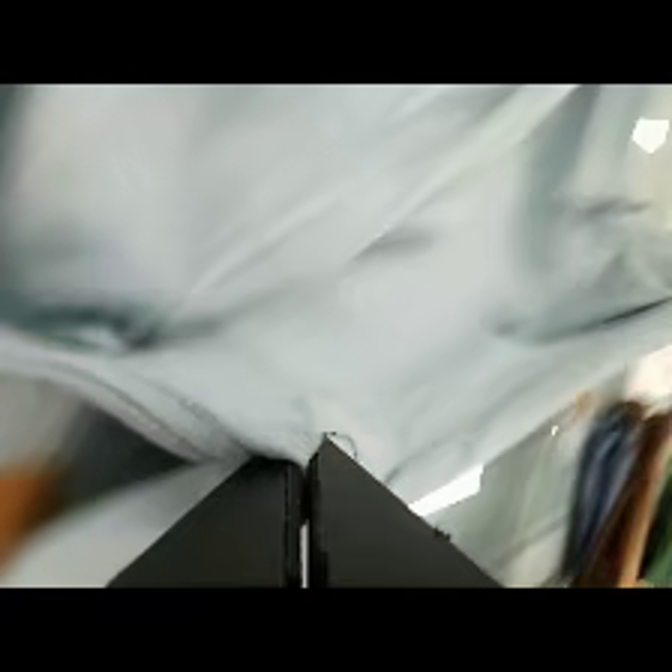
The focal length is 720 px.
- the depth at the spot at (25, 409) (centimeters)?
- The z-distance from the camera to the spot at (25, 409) is 23.4 centimeters.
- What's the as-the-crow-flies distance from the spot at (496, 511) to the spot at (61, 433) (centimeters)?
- Taking depth into account, the spot at (496, 511) and the spot at (61, 433) are 44.5 centimeters apart.
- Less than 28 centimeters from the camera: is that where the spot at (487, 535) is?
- No.
